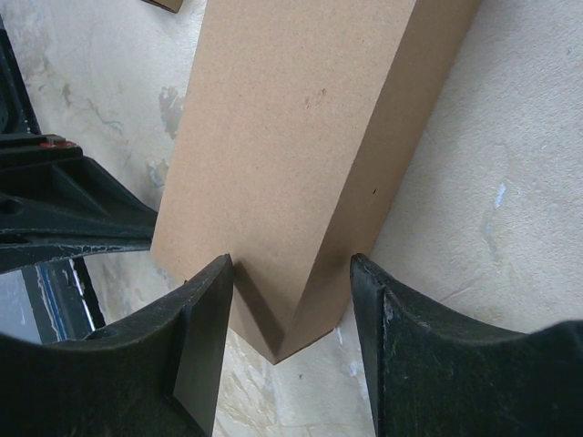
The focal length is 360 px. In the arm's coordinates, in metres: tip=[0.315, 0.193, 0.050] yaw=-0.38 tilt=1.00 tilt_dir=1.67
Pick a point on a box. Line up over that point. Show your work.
Box: pixel (312, 95)
Where the gripper would land: (294, 261)
Error right in the image ≈ 0.019 m
Error up in the image ≈ 0.061 m
Image right, in the arm's axes = (cos(yaw), sin(yaw)) = (cos(-0.38), sin(-0.38)) = (0.929, -0.371)
Image up, in the arm's axes = (-sin(yaw), cos(yaw)) = (0.371, 0.929)
Move = error right * image right + error up * image up = 0.019 * (0.929, -0.371) + 0.061 * (0.371, 0.929) = (0.040, 0.050) m
Target = tip + move = (0.315, 0.193) + (0.040, 0.050) = (0.355, 0.243) m
Length of the move = sqrt(0.040^2 + 0.050^2) = 0.064 m
Lined up before moving (within 0.02 m)? 0.064 >= 0.02, so no
